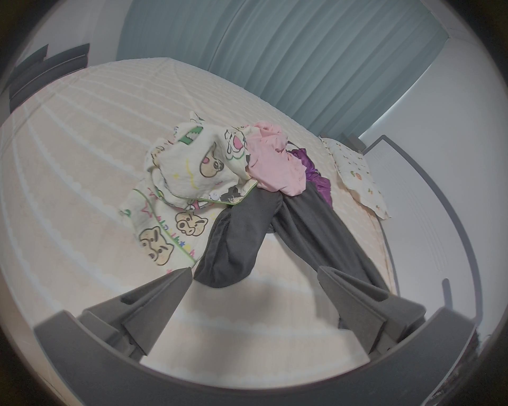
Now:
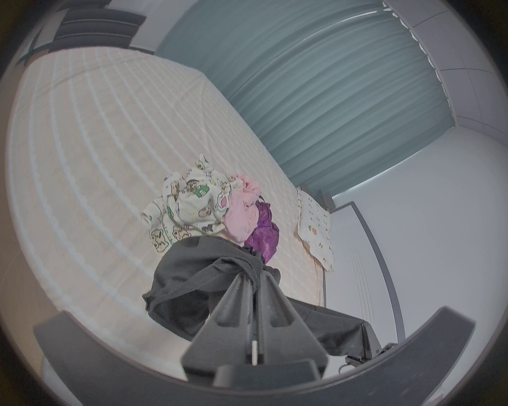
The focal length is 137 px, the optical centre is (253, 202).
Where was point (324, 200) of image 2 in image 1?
[352, 143]
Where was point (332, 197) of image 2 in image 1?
[359, 138]
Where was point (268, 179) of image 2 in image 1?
[286, 130]
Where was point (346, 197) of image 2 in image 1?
[374, 132]
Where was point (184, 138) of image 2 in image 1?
[165, 108]
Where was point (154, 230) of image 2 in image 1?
[143, 232]
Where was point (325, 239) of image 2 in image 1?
[372, 183]
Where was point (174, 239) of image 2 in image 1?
[182, 236]
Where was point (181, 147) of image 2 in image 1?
[164, 116]
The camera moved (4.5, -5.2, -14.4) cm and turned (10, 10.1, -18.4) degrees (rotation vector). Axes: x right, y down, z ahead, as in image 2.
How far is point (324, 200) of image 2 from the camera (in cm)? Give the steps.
In image 1: (352, 143)
Lens distortion: too large to triangulate
Depth ~ 148.8 cm
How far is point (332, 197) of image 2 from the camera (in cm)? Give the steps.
In image 1: (359, 138)
Lens distortion: too large to triangulate
Depth ~ 159.8 cm
